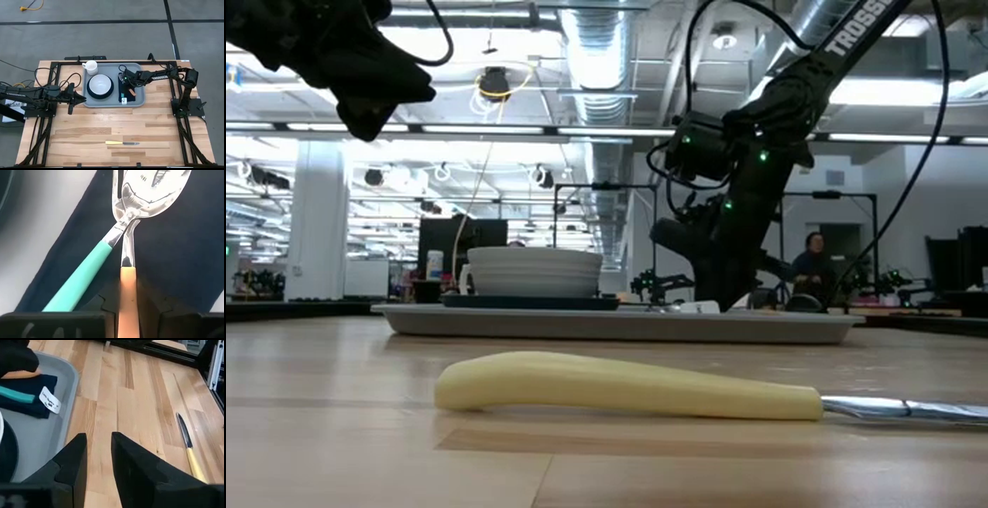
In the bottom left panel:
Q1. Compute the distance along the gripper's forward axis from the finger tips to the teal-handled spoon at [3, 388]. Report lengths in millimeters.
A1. 275mm.

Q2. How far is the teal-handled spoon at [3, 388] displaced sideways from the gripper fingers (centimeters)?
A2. 15.0cm left.

